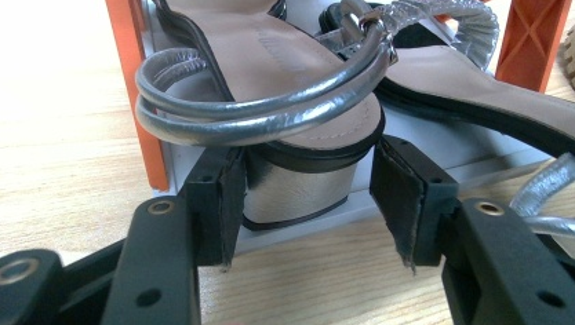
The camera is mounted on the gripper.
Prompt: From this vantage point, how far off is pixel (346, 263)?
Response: roughly 0.135 metres

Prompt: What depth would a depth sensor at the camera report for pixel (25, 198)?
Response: roughly 0.125 metres

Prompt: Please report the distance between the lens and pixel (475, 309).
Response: roughly 0.064 metres

